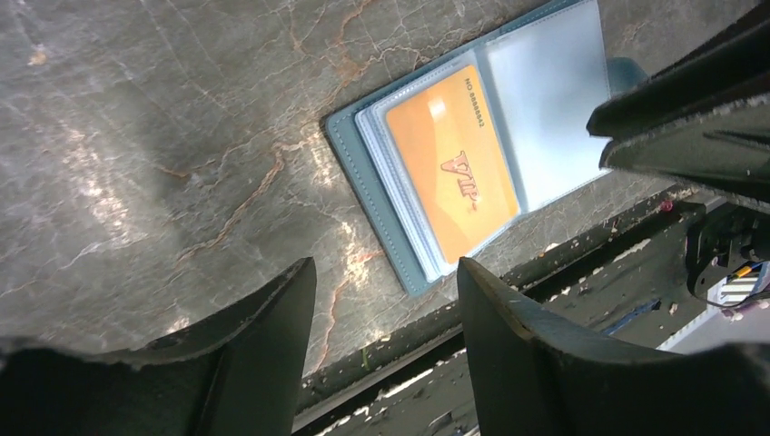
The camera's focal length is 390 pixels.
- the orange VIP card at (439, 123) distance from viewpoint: 7.2 in
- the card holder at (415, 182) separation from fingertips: 2.1 in
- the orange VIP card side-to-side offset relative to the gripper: 1.0 in right
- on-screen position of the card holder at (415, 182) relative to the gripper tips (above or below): above
